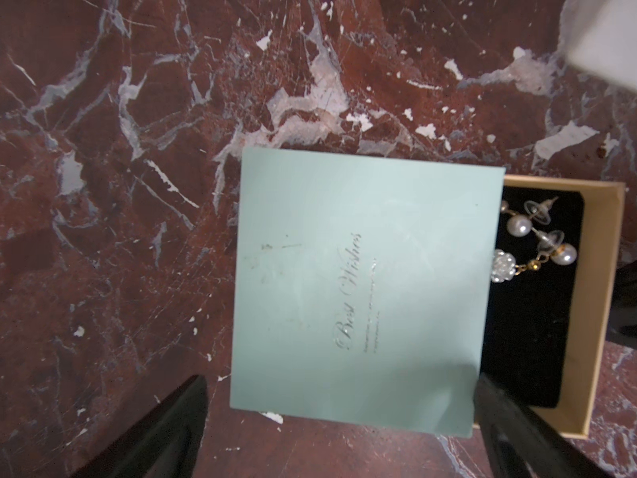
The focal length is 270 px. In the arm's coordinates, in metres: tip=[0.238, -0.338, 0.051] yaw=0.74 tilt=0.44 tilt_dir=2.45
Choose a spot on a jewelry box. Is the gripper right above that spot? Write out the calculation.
Jewelry box: at (357, 289)
Going straight down, the gripper lands at: (341, 383)
Error right in the image ≈ 0.006 m
Error up in the image ≈ 0.033 m
Image right, in the arm's axes = (cos(yaw), sin(yaw)) = (cos(0.74), sin(0.74)) = (0.738, 0.674)
Image up, in the arm's axes = (-sin(yaw), cos(yaw)) = (-0.674, 0.738)
Move = error right × image right + error up × image up = 0.006 × (0.738, 0.674) + 0.033 × (-0.674, 0.738) = (-0.018, 0.028) m
New position = tip + move = (0.238, -0.338) + (-0.018, 0.028) = (0.220, -0.310) m
Distance to move = √((-0.018)² + 0.028²) = 0.033 m
Lined up (within 0.02 m)? 0.033 ≥ 0.02, so no
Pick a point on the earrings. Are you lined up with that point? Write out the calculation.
Earrings: at (540, 243)
Going straight down, the gripper lands at: (341, 383)
Error right in the image ≈ 0.087 m
Error up in the image ≈ 0.046 m
Image right, in the arm's axes = (cos(yaw), sin(yaw)) = (cos(0.74), sin(0.74)) = (0.738, 0.674)
Image up, in the arm's axes = (-sin(yaw), cos(yaw)) = (-0.674, 0.738)
Move = error right × image right + error up × image up = 0.087 × (0.738, 0.674) + 0.046 × (-0.674, 0.738) = (0.033, 0.093) m
New position = tip + move = (0.238, -0.338) + (0.033, 0.093) = (0.271, -0.245) m
Distance to move = √(0.033² + 0.093²) = 0.099 m
Lined up (within 0.02 m)? 0.099 ≥ 0.02, so no
